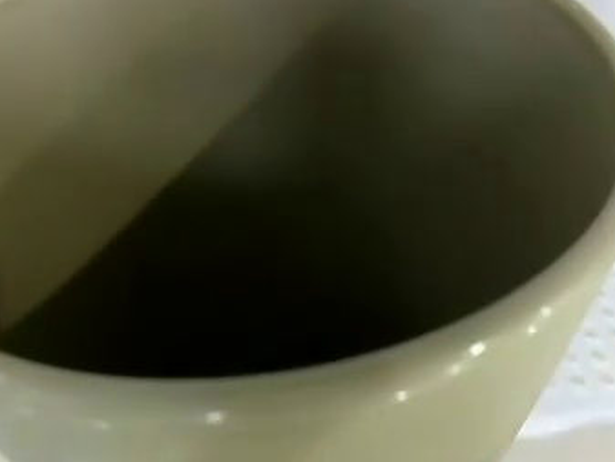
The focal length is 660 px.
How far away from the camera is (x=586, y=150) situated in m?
0.075

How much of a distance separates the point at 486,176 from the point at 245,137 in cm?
4.4

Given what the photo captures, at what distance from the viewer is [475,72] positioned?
95 mm

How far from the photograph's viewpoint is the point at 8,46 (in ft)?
0.295

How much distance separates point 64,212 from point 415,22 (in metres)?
0.065

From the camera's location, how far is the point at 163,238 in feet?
0.410

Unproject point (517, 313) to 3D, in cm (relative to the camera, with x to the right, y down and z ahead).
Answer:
(1.6, 0.6, 4.8)

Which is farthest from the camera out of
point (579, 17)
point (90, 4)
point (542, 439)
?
point (542, 439)

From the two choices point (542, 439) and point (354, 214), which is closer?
point (354, 214)

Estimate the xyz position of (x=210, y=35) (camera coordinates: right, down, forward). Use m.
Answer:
(-0.016, -0.033, 0.107)

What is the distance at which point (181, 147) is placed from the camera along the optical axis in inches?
4.58

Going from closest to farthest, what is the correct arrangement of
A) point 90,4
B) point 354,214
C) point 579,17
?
point 579,17 < point 90,4 < point 354,214

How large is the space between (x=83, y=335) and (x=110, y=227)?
2.1cm

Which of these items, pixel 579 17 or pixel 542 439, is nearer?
pixel 579 17

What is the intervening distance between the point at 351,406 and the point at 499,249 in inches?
2.45

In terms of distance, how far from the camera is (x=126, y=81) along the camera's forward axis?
0.105 meters

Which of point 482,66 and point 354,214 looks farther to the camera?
point 354,214

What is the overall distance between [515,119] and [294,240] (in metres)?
0.055

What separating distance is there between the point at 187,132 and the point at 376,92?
1.33 inches

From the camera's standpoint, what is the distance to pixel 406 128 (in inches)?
4.29

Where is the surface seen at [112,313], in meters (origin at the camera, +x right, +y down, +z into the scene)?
(-0.038, 0.016, 0.123)

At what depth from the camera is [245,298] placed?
5.54 inches

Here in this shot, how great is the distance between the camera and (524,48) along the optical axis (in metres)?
0.086
